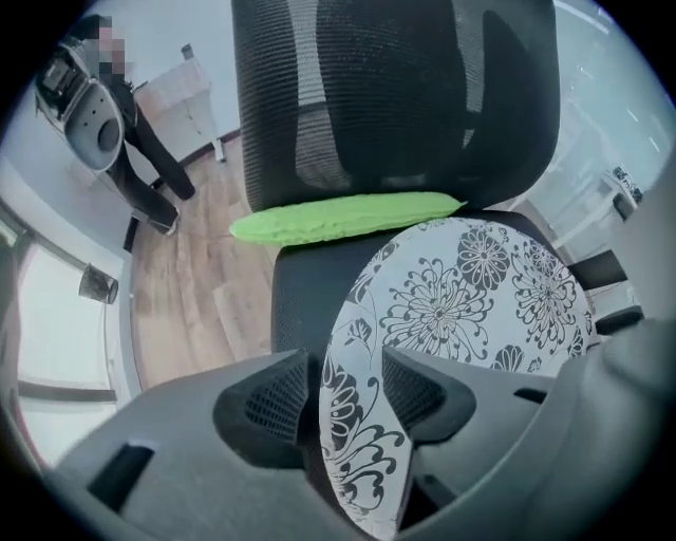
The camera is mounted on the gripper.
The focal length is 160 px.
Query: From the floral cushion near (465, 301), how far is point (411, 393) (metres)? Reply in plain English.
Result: Best guess: 0.106 m.
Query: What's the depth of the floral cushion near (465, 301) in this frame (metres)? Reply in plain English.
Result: Somewhere near 0.132 m.
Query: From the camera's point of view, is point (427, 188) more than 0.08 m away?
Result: Yep
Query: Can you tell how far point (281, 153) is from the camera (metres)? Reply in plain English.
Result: That's 0.108 m.
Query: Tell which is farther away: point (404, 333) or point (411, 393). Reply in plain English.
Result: Point (404, 333) is farther.
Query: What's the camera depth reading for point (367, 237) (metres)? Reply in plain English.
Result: 0.179 m, roughly.
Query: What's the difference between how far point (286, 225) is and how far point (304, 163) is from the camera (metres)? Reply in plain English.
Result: Approximately 0.022 m.
